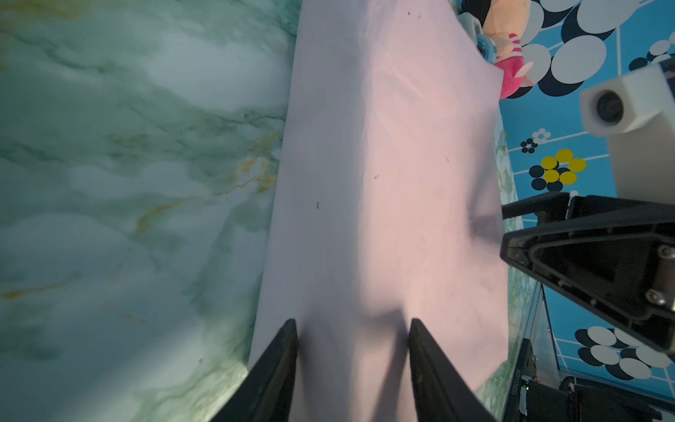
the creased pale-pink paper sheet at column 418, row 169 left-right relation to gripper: Right
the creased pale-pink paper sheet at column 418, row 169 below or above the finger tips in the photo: Above
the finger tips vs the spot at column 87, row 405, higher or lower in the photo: Higher
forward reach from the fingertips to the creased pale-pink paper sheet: 3.9 centimetres
